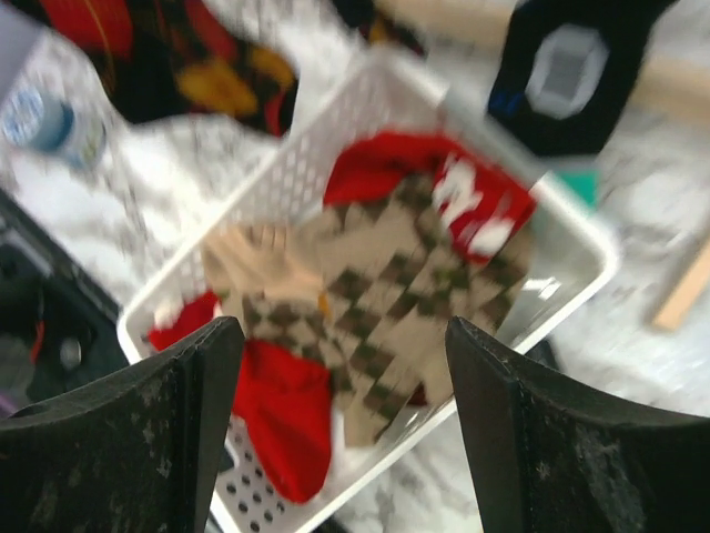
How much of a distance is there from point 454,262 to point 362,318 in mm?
74

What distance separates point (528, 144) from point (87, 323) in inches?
18.04

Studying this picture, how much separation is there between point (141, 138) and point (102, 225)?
0.106 metres

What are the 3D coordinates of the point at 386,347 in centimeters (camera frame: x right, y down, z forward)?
(1.9, 5.2, 29.5)

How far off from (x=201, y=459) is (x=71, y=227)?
0.488 m

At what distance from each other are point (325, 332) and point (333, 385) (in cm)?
4.6

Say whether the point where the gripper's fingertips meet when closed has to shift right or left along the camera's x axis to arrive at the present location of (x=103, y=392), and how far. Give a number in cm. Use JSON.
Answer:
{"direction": "left", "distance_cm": 4.3}

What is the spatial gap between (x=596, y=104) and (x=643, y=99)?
4.3 centimetres

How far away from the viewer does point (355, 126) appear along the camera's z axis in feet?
1.096

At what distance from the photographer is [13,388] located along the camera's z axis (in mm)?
484

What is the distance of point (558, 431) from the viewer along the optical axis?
6.4 centimetres

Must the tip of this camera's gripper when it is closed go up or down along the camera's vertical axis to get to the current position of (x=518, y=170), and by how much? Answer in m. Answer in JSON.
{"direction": "up", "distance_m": 0.076}

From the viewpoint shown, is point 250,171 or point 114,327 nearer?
point 250,171

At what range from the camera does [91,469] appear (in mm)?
67

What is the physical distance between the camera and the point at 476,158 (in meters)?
0.267

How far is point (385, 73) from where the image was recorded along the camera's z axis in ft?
0.992

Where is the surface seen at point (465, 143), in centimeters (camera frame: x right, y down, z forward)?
(6.8, -8.0, 27.7)

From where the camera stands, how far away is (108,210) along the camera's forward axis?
47.5 centimetres

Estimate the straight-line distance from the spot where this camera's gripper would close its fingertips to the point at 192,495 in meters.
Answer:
0.067

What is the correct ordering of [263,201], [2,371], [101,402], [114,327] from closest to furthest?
[101,402] → [263,201] → [114,327] → [2,371]

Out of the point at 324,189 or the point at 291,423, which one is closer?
the point at 291,423

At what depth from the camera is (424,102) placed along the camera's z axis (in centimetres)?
29.1

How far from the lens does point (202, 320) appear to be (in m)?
0.356

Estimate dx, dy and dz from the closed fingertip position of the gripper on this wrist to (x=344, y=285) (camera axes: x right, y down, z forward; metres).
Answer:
(-0.004, -0.008, 0.159)

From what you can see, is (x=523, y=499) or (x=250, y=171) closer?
(x=523, y=499)

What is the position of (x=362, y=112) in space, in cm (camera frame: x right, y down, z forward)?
(0.3, -11.8, 32.6)

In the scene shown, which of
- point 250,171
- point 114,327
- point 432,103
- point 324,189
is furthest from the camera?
point 114,327
